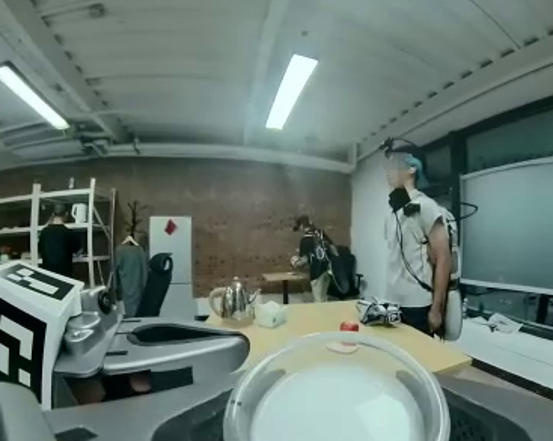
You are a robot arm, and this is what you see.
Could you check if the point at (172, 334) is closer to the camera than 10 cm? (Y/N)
N
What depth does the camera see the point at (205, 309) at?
about 338.5 cm
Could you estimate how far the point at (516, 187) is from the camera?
about 140.2 cm
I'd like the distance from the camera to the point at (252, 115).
about 272.7 cm
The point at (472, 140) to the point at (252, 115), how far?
about 258.1 cm
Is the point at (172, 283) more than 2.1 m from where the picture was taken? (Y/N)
Y
